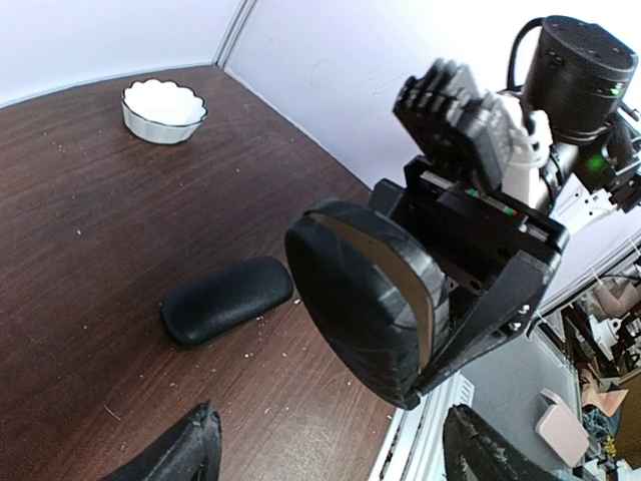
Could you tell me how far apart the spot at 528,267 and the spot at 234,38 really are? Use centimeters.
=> That's roughly 84.6 cm.
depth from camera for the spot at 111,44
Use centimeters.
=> Depth: 44.1 cm.
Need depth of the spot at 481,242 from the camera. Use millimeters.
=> 157 mm.
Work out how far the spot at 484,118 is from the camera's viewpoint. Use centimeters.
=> It's 9.2 cm away.
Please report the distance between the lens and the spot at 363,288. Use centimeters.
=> Roughly 9.4 cm.
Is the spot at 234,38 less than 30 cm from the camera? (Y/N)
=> N
